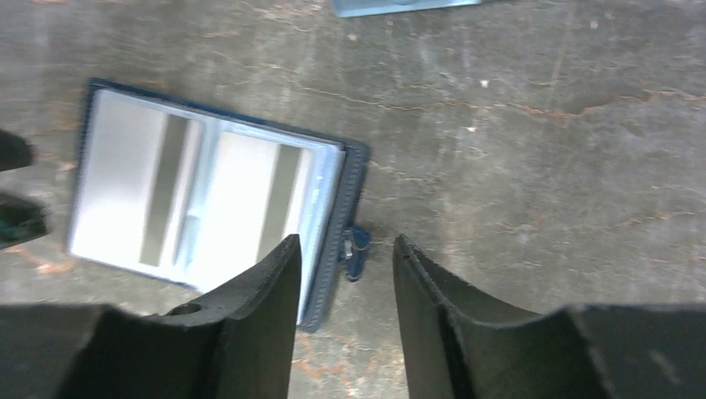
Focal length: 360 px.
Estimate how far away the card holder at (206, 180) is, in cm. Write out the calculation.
True size: about 16.8 cm
Opposite edges: (77, 173), (368, 244)
Size in the image = sqrt((368 - 77)^2 + (244 - 173)^2) = 300 px
Distance = focal length * true size / size in the image = 360 * 16.8 / 300 = 20.2 cm
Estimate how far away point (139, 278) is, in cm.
21.4
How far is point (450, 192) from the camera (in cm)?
18.7
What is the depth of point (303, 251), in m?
0.19
